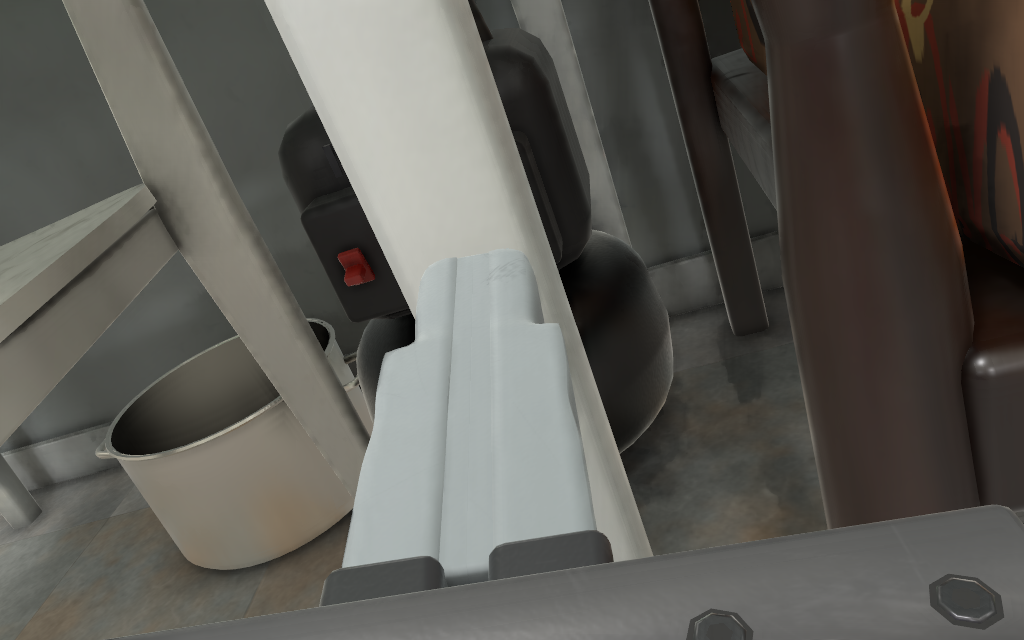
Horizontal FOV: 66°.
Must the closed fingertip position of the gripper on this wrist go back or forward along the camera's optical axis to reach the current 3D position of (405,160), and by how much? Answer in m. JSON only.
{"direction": "forward", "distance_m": 0.061}

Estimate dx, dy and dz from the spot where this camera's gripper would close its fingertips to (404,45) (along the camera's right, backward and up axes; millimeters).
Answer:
(-23, -47, 69)

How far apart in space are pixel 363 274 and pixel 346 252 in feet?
0.069

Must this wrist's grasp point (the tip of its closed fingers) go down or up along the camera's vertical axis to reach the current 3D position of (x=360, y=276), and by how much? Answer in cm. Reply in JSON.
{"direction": "up", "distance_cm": 3.2}

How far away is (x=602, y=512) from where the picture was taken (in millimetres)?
267

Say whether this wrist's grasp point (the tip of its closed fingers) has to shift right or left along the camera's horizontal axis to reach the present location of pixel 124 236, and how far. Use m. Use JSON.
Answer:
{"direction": "left", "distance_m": 0.238}

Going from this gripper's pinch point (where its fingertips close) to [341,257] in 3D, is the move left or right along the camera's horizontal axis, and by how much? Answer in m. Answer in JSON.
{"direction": "left", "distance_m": 0.123}

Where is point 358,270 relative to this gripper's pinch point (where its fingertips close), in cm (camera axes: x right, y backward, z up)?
(-11.0, -43.8, 3.6)

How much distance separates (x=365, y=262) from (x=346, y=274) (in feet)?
0.056

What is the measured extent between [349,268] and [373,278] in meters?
0.020

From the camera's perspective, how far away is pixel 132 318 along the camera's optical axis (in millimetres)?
1072

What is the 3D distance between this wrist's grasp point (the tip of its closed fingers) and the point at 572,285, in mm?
511

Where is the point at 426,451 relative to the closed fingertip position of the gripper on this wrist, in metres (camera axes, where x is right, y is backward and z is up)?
(-0.006, 0.056, -0.017)

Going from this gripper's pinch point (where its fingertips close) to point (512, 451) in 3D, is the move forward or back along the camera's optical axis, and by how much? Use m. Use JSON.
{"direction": "back", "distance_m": 0.059}

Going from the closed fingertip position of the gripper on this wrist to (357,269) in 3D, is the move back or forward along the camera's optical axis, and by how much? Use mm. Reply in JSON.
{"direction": "forward", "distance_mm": 440}

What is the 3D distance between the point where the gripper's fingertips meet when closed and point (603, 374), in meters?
0.491

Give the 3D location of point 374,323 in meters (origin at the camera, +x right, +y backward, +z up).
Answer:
(-0.129, -0.746, -0.003)

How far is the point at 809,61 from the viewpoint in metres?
0.226

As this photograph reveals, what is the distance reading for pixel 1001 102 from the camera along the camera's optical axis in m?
0.231

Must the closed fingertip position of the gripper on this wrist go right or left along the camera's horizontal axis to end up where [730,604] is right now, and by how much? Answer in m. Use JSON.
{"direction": "right", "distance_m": 0.021}
